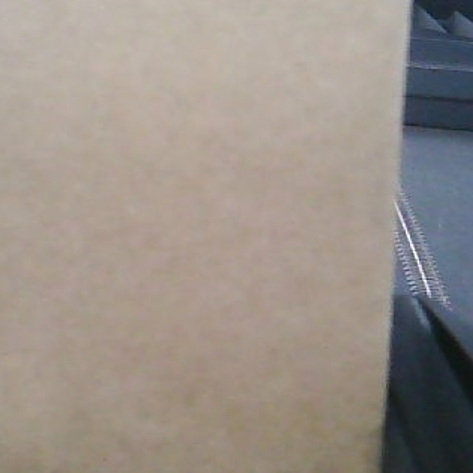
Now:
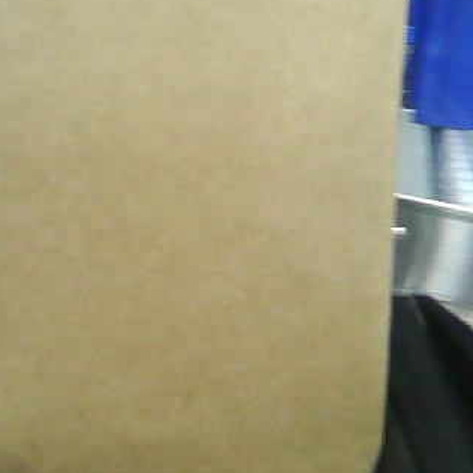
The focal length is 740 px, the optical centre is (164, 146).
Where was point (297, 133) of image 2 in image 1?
[305, 134]
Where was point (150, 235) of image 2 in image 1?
[156, 232]
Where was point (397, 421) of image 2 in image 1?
on the gripper
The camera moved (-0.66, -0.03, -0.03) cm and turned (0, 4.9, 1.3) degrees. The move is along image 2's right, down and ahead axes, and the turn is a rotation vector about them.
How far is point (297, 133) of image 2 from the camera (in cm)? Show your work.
In image 1: (305, 134)
Lens distortion: small
Corrected for the turn = (305, 134) rotated by (0, -4.9, -1.3) degrees = (240, 132)
Disparity in x = 240 - 297 = -57 px
Pixels from centre = 240 - 164 = 76 px
Depth = (focal length * move right - pixels from centre * move ahead) / disparity = (740 * (-0.66) - 76 * (-0.03)) / (-57) = (-488.4 - (-2.28)) / (-57) = -486.12 / (-57) = 8.5 cm
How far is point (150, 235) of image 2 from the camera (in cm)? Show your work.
In image 1: (156, 232)
Lens distortion: small
Corrected for the turn = (156, 232) rotated by (0, -4.9, -1.3) degrees = (94, 233)
Disparity in x = 94 - 150 = -56 px
Pixels from centre = 94 - 164 = -70 px
Depth = (focal length * move right - pixels from centre * move ahead) / disparity = (740 * (-0.66) - (-70) * (-0.03)) / (-56) = (-488.4 - 2.1) / (-56) = -490.5 / (-56) = 8.8 cm
